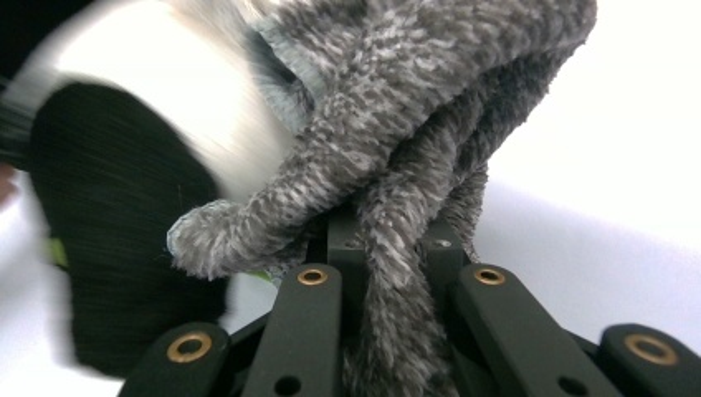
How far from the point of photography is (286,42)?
0.301 ft

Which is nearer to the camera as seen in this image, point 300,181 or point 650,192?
point 300,181

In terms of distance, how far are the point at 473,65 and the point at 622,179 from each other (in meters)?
0.165

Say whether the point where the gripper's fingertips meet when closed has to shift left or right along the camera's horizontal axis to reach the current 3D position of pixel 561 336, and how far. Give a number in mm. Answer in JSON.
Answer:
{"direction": "right", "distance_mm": 24}

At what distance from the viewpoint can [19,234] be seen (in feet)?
1.272

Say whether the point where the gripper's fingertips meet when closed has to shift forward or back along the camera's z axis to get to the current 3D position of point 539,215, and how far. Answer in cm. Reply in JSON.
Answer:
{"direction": "forward", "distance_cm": 8.1}

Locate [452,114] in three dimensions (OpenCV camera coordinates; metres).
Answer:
(0.025, -0.020, 0.089)

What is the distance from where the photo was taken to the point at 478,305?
0.205ft

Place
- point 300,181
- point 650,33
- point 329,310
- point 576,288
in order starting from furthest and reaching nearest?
1. point 650,33
2. point 576,288
3. point 300,181
4. point 329,310

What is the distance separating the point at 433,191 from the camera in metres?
0.086

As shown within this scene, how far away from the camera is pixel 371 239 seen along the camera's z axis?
0.082 meters

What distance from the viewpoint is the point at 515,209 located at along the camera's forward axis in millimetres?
200

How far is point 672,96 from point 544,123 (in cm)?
6.4

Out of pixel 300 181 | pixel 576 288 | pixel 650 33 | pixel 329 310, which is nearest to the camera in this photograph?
pixel 329 310

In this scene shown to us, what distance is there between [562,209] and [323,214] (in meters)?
0.155

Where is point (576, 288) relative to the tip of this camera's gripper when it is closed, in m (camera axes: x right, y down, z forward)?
(0.099, 0.037, 0.058)

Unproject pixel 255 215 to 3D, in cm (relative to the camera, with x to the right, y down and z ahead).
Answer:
(-2.3, 0.4, 8.8)

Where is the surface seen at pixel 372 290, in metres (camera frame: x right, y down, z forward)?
(0.005, 0.020, 0.077)

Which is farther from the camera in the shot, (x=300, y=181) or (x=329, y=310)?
(x=300, y=181)

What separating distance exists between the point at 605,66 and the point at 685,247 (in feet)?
0.395

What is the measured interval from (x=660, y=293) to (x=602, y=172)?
0.066m

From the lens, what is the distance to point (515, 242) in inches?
7.55

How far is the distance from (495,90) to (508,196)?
127 mm

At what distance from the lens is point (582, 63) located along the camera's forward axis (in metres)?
0.230

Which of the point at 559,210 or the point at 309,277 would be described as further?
the point at 559,210

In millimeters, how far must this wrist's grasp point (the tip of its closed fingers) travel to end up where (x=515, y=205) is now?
122

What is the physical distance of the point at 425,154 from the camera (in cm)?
8.6
